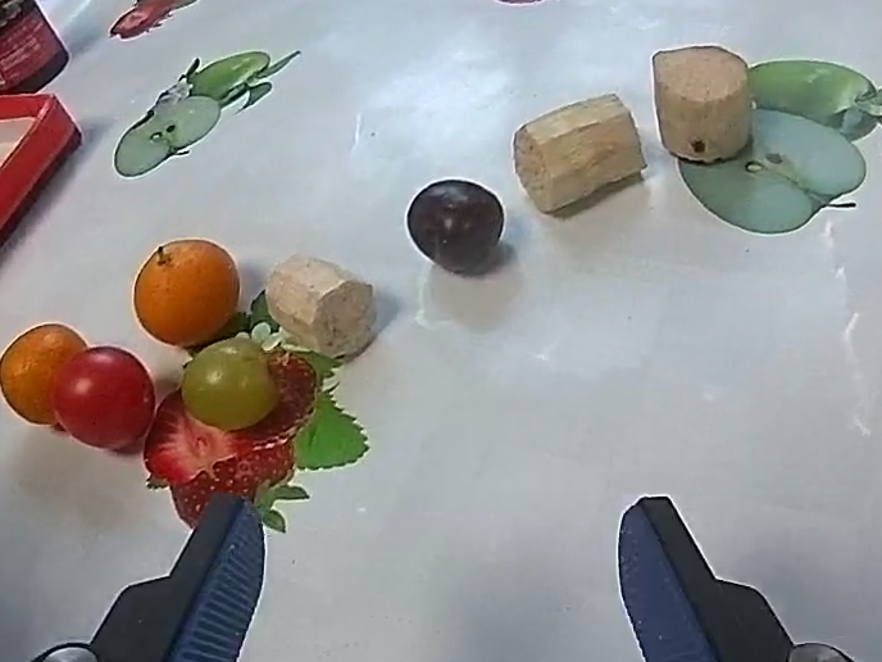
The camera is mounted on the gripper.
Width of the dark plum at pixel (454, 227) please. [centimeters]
2.9 centimeters

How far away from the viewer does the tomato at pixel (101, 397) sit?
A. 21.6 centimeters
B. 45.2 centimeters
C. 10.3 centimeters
A

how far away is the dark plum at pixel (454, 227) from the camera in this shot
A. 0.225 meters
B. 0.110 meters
A

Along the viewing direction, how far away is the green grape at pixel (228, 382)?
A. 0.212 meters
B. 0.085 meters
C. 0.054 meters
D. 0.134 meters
A

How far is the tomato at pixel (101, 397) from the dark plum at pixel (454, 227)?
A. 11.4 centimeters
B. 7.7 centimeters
A

